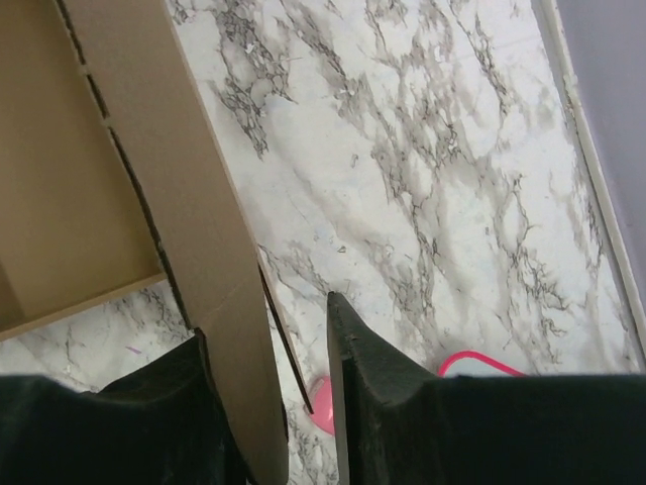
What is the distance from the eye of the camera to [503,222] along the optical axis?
1.436 ft

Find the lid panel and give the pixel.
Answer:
(223, 304)

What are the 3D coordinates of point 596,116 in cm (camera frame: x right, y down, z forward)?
(29.5, -13.6, 48.0)

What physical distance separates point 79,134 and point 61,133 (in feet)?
0.04

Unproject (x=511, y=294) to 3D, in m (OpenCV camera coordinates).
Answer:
(0.186, 0.052, 0.439)

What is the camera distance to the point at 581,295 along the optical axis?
46.8cm

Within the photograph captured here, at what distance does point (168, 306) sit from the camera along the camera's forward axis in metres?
0.34

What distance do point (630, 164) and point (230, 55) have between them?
0.42 meters

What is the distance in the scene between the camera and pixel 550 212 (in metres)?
0.46

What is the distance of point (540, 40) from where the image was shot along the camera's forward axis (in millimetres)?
459

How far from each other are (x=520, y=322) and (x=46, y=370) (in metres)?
0.42

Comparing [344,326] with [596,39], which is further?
[596,39]

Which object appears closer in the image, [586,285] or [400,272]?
[400,272]

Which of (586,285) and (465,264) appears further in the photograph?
(586,285)

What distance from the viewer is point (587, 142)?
0.48 metres

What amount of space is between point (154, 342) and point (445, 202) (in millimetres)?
283

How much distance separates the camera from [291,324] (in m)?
0.37

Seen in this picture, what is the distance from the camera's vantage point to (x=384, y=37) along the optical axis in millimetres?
400
